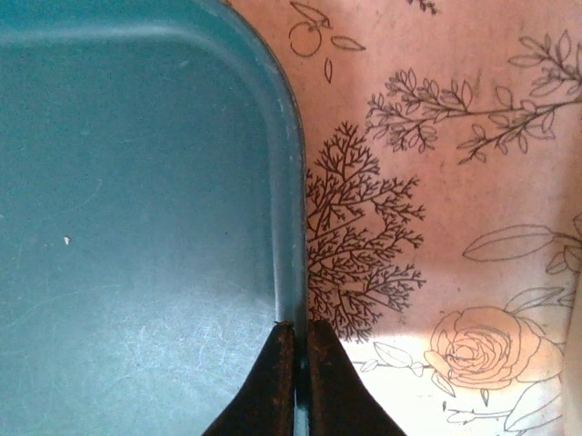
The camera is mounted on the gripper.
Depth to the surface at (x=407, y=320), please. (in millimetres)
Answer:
About 94 mm
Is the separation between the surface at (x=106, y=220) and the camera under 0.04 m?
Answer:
Nope
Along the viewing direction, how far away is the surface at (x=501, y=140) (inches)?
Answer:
About 3.1 in
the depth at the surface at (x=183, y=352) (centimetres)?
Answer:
About 10.4 cm
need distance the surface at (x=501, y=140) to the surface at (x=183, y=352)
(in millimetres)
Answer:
About 101 mm
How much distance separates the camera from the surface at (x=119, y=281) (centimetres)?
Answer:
About 10.1 cm
